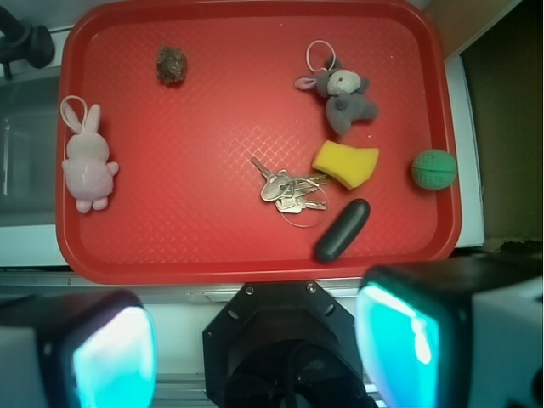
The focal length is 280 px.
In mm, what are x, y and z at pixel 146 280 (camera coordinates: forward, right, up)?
(270, -109, -71)

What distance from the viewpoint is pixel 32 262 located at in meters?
0.293

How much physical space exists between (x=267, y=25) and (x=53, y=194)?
30.1 cm

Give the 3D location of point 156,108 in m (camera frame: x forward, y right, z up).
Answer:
(0.294, -0.108, 0.106)

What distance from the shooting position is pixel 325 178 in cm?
28.8

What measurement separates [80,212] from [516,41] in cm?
47.5

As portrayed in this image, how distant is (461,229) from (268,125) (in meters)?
0.227

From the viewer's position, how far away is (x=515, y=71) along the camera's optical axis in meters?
0.246

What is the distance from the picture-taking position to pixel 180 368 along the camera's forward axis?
286 mm

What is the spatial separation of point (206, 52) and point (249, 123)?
0.305 feet

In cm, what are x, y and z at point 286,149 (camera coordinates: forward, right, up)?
(29.3, 3.0, 6.2)

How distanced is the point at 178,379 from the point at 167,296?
89 millimetres

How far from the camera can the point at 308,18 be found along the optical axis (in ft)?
0.994

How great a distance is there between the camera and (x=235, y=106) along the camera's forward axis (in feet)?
0.968

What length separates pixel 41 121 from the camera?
0.300 meters

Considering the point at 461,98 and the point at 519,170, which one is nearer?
the point at 519,170

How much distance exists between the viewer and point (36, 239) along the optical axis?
295 millimetres

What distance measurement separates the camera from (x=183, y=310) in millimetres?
290

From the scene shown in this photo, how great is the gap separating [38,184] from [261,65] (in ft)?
0.916
